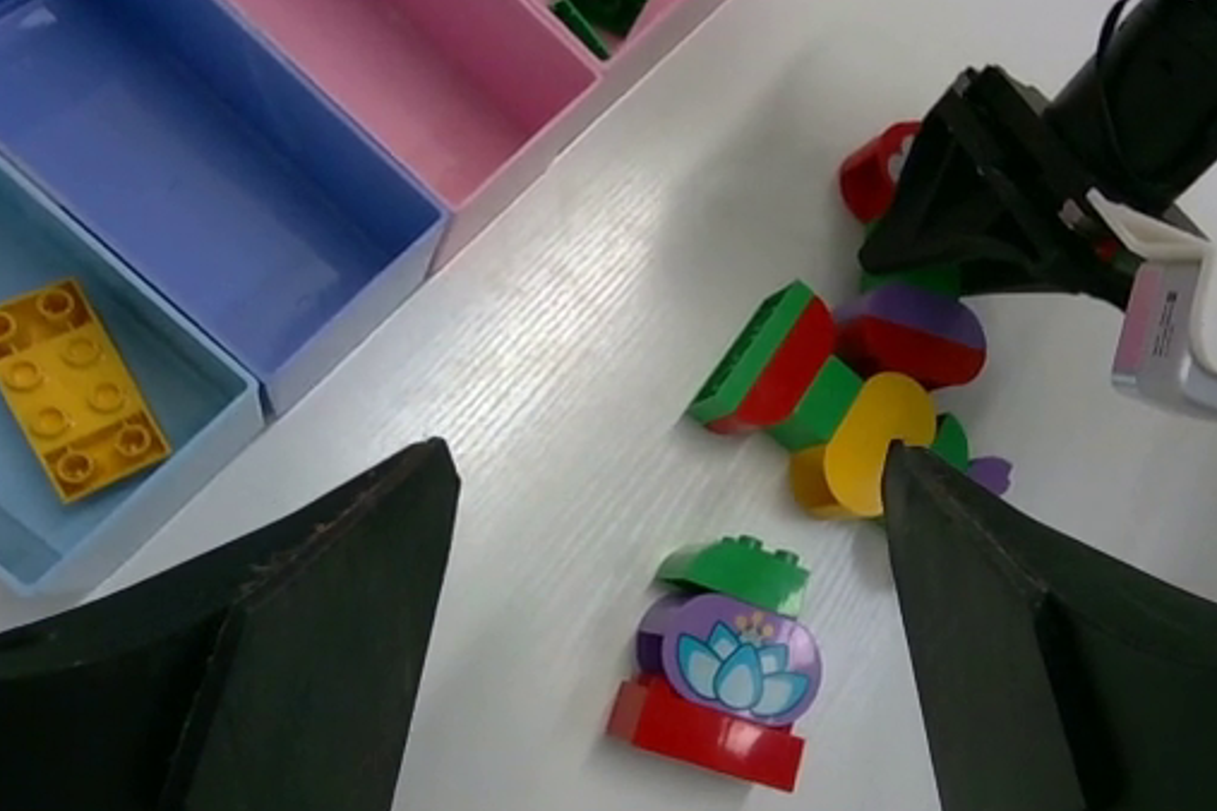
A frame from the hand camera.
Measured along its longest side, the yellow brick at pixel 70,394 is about 6.4 cm.
